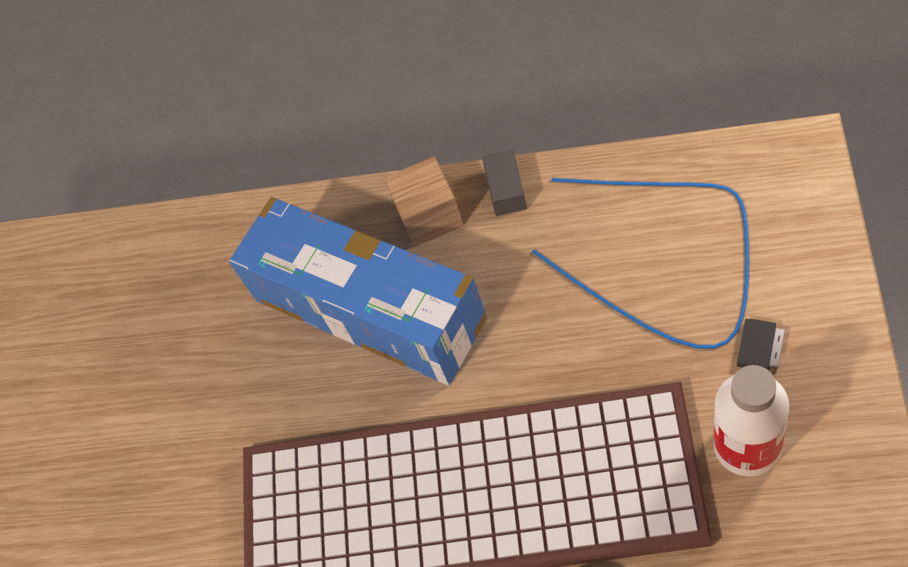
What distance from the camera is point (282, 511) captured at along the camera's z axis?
38.20 inches

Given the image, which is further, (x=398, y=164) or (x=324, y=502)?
(x=398, y=164)

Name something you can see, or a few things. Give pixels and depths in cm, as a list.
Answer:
- bottle (750, 422): 85.7 cm
- box (361, 289): 98.3 cm

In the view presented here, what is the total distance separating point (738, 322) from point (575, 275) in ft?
0.46

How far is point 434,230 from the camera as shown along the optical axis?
107.2 cm

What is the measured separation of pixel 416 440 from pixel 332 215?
0.24m

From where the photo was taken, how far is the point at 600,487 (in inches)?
36.80

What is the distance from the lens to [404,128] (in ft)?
6.74

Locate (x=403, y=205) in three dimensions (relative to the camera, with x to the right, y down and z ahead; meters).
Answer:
(-0.043, -0.066, 1.046)

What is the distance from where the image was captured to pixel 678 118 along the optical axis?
1971 mm

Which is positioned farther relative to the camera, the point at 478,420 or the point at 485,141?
the point at 485,141

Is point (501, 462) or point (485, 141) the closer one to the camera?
point (501, 462)

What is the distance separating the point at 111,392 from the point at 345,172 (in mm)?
1014

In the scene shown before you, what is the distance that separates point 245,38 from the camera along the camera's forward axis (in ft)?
7.24

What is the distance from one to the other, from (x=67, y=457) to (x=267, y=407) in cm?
17.8

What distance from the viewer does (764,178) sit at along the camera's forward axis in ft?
3.45

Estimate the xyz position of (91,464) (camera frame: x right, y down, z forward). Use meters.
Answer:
(-0.306, 0.153, 1.038)

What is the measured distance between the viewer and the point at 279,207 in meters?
1.03
